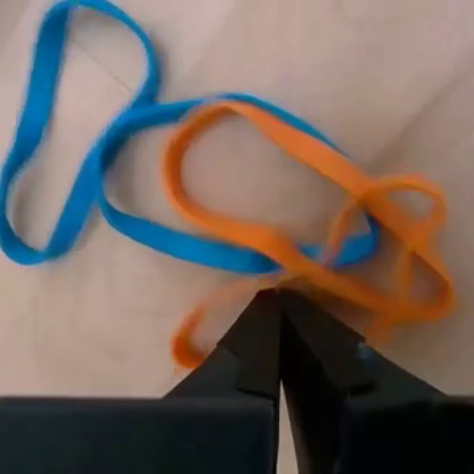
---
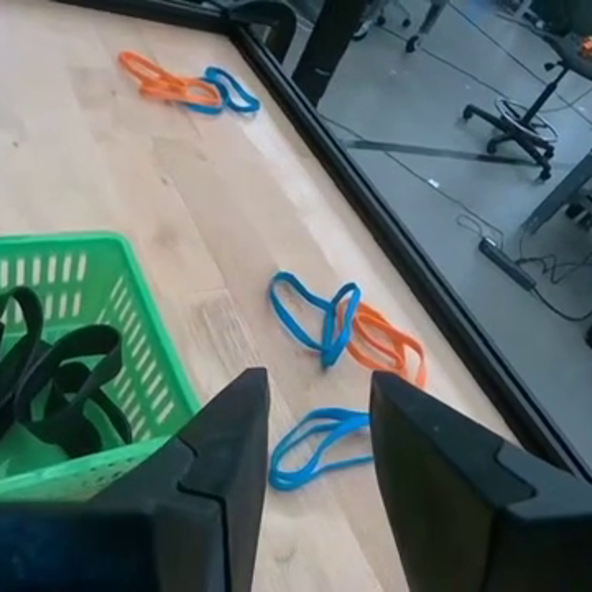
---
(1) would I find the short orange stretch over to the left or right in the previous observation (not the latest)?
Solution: right
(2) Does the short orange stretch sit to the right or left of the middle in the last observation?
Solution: left
